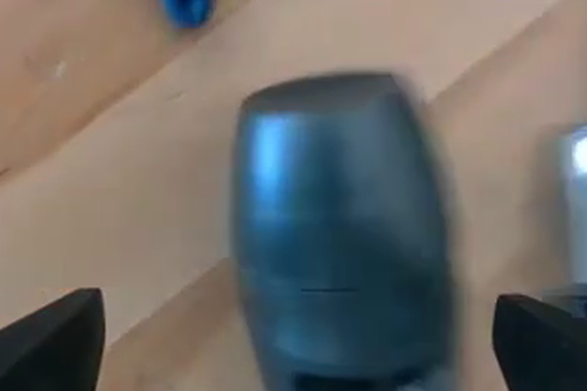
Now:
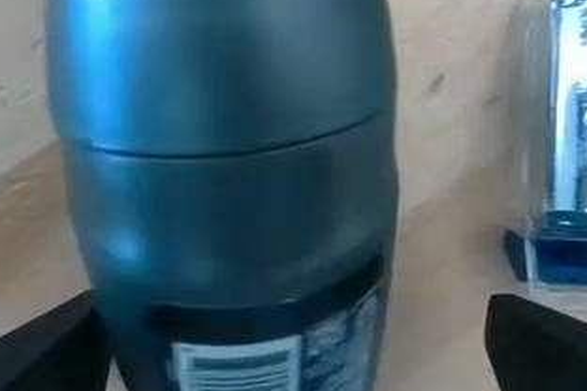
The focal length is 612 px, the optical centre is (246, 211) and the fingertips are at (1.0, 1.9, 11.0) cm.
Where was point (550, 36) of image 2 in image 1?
[569, 162]
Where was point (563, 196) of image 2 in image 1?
out of view
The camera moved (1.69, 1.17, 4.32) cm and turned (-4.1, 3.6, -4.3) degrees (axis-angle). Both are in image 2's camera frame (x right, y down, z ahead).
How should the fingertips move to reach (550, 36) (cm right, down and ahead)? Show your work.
In image 1: (569, 162)
Lens distortion: small
With the camera's turn undone = (569, 162) rotated by (4.1, -3.6, 4.3) degrees = (528, 142)
Parallax in y = 142 - 36 = 106 px
Pixels from centre = 142 - 211 = -69 px
Depth = (focal length * move down - pixels from centre * move ahead) / parallax = (612 * 1.17 - (-69) * 4.32) / 106 = (716.04 - (-298.08)) / 106 = 1014.12 / 106 = 9.6 cm
Right of the camera = (x - centre x) * depth / focal length = (550 - 246) * 9.6 / 612 = 4.8 cm
Down from the camera = (y - centre y) * depth / focal length = (36 - 211) * 9.6 / 612 = -2.7 cm
From the fingertips = (right, down, depth) - fingertips = (4.8, -2.7, 9.6) - (1.0, 1.9, 11.0) = (3.8, -4.6, -1.4) cm
Would the fingertips close on that exact spot? no
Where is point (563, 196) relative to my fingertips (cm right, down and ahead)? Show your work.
In image 1: out of view, so can't triangulate
Depth by eye: about 10.0 cm
Right of the camera = (x - centre x) * depth / focal length = (563 - 246) * 10.0 / 612 = 5.2 cm
Down from the camera = (y - centre y) * depth / focal length = (196 - 211) * 10.0 / 612 = -0.2 cm
From the fingertips = (right, down, depth) - fingertips = (5.2, -0.2, 10.0) - (1.0, 1.9, 11.0) = (4.2, -2.1, -1.0) cm
Would the fingertips close on that exact spot? no
